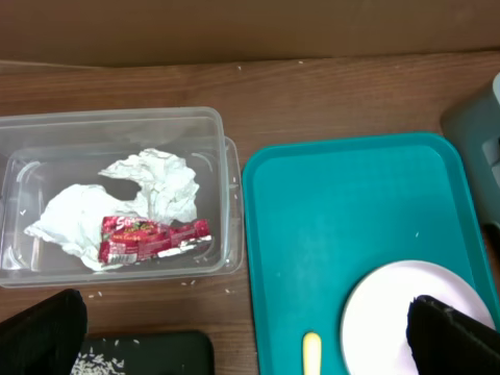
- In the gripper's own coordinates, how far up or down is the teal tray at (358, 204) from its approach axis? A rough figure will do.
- 15 centimeters down
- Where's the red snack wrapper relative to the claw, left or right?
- Left
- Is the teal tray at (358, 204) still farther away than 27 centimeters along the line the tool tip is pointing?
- Yes
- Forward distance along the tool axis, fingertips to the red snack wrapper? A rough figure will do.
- 27 centimeters
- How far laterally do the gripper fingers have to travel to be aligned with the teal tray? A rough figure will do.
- 15 centimeters to the right
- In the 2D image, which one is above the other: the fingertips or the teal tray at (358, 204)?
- The teal tray at (358, 204)
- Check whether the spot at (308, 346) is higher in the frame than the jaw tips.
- No
